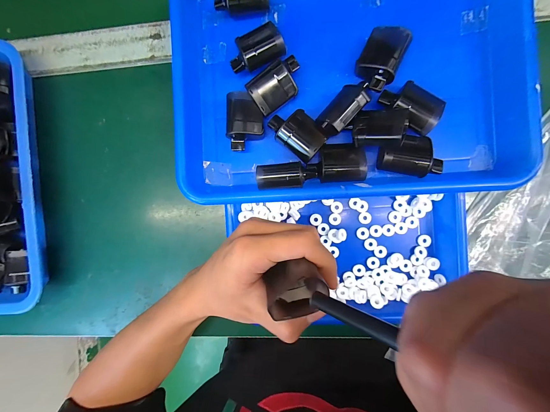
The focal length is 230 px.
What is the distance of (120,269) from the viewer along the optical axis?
303mm

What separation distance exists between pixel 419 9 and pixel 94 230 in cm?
45.4

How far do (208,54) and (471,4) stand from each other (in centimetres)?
26.9

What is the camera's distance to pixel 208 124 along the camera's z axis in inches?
10.05

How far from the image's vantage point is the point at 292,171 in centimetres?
20.8

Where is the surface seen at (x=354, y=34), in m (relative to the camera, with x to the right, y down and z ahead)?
(0.082, -0.177, 0.240)

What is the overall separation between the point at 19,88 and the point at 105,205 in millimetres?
164

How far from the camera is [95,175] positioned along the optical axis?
0.304 metres

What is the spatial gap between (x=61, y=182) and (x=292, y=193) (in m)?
0.313

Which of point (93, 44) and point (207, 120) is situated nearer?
point (207, 120)

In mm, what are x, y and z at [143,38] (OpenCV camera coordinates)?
(-167, -213, 296)

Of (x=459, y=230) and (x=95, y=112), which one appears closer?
(x=459, y=230)

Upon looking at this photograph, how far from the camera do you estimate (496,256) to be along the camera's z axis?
249mm

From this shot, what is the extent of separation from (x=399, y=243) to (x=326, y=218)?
84mm

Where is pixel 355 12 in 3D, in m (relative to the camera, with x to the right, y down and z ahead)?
(0.083, -0.200, 0.241)

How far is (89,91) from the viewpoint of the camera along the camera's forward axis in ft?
0.984

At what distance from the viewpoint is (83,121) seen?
299mm

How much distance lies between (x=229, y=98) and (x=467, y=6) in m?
0.251

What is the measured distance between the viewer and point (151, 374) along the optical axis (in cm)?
24.0

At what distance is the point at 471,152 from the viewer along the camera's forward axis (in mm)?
228

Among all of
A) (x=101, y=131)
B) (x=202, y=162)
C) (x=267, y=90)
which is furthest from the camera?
(x=101, y=131)

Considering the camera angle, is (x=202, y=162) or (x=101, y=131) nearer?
(x=202, y=162)

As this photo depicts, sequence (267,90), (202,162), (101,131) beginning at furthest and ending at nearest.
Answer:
(101,131)
(202,162)
(267,90)
